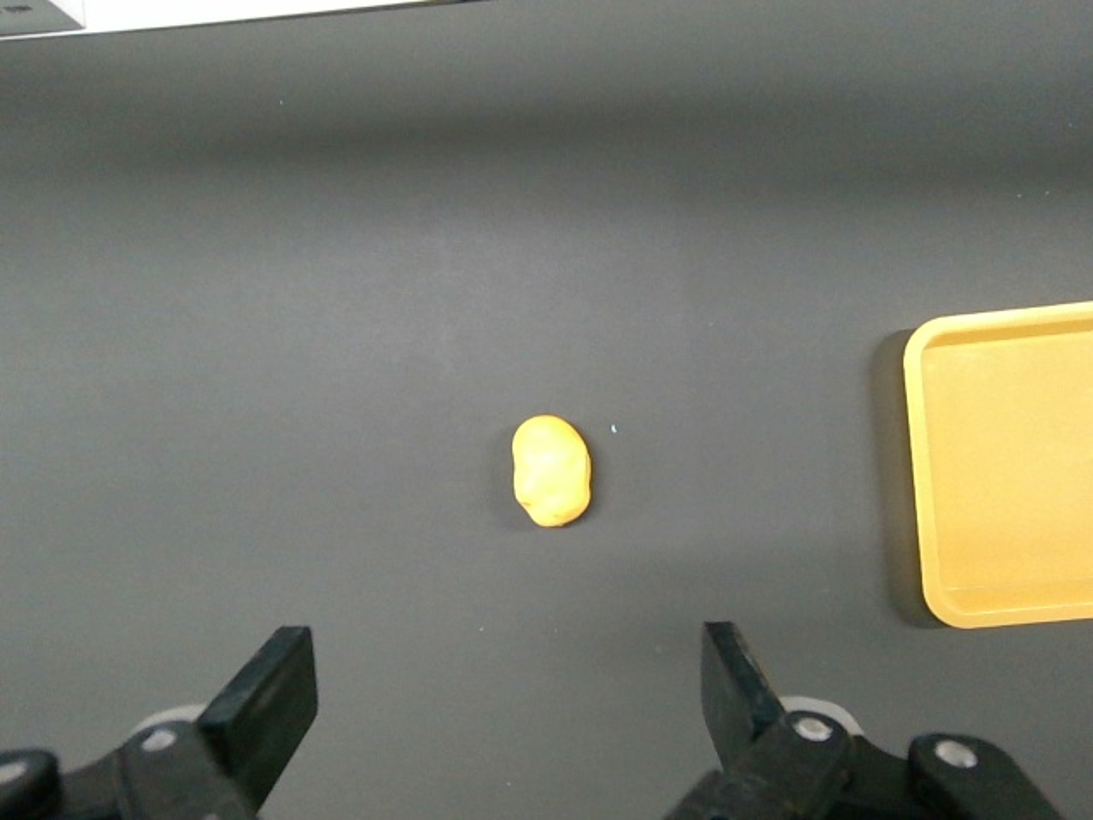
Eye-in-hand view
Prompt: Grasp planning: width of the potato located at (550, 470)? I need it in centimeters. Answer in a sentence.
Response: Measured across, the potato located at (550, 470) comes to 7cm.

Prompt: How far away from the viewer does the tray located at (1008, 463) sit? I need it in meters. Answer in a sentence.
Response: The range from the camera to the tray located at (1008, 463) is 0.58m.

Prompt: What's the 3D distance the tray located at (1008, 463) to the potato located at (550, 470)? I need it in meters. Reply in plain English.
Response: Straight-line distance, the tray located at (1008, 463) to the potato located at (550, 470): 0.40m.

